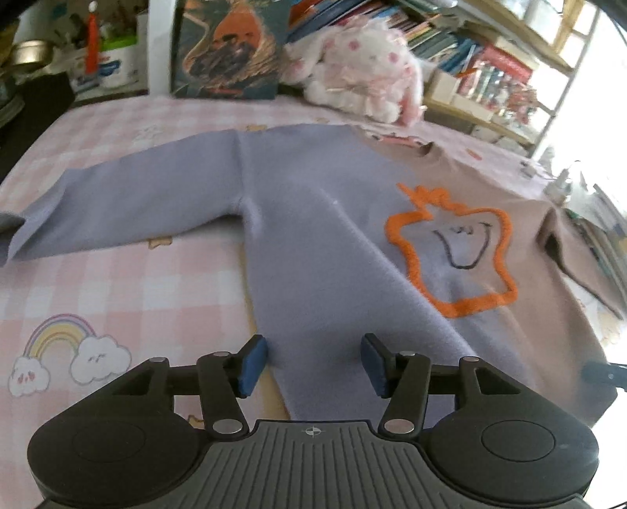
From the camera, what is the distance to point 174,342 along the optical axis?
0.154 meters

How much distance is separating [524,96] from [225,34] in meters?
0.710

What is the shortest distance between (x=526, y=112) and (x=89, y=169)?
92.9 centimetres

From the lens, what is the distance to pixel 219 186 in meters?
0.226

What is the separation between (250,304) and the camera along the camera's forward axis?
18.1cm

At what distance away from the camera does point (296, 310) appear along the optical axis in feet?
0.537

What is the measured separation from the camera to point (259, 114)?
0.357 metres

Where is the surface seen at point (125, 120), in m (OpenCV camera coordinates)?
(-0.260, -0.205, 0.301)

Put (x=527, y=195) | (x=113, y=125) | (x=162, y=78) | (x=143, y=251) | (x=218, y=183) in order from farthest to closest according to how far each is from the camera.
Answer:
(x=527, y=195) > (x=162, y=78) > (x=113, y=125) > (x=218, y=183) > (x=143, y=251)

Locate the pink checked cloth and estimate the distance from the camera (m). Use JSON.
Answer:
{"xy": [117, 282], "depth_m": 0.167}

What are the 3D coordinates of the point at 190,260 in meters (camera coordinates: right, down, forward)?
(-0.087, -0.007, 0.192)

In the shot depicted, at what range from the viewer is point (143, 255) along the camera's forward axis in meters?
0.185

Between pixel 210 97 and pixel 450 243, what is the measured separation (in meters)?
0.385

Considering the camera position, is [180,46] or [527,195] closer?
[180,46]

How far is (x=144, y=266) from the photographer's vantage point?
7.06 inches

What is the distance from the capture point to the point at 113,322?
0.150m

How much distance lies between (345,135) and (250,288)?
232mm

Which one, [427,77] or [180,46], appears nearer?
[180,46]
